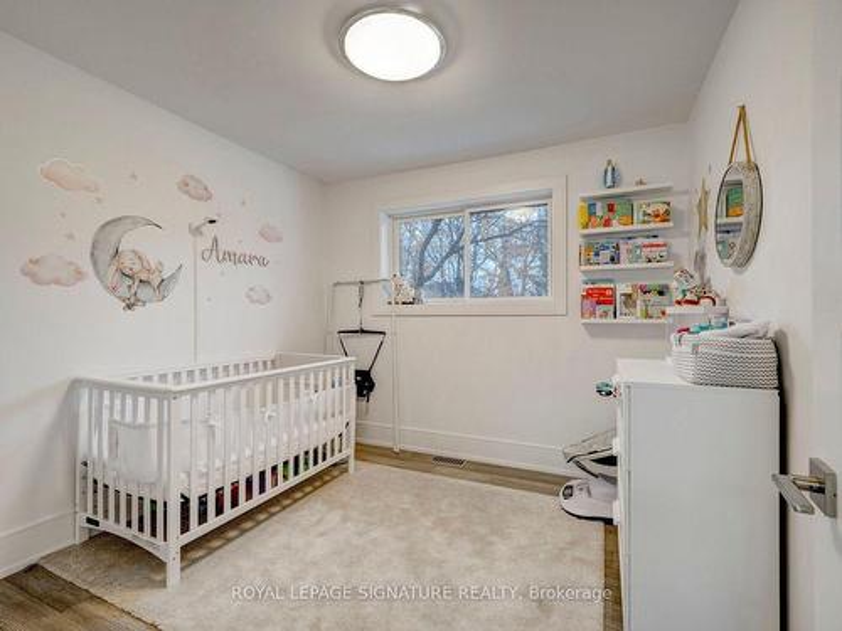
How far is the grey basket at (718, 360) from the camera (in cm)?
119.6
